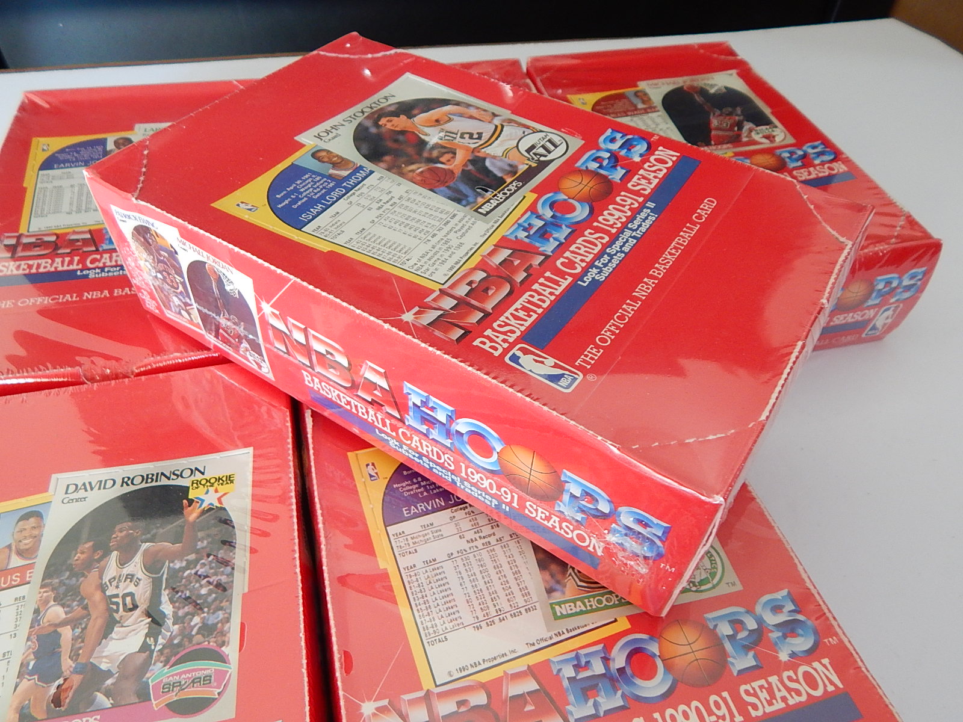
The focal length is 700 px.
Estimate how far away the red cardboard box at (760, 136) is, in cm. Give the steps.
Opposite edges: (585, 52), (891, 332)
Actual size ≈ 24.7 cm
Apparent size = √((891 - 585)² + (332 - 52)²) = 415 px
Distance from the camera = focal length · actual size / apparent size = 700 · 24.7 / 415 = 41.7 cm
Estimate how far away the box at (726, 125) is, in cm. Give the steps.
Opposite edges: (585, 52), (890, 331)
Actual size ≈ 24.7 cm
Apparent size = √((890 - 585)² + (331 - 52)²) = 413 px
Distance from the camera = focal length · actual size / apparent size = 700 · 24.7 / 413 = 41.9 cm
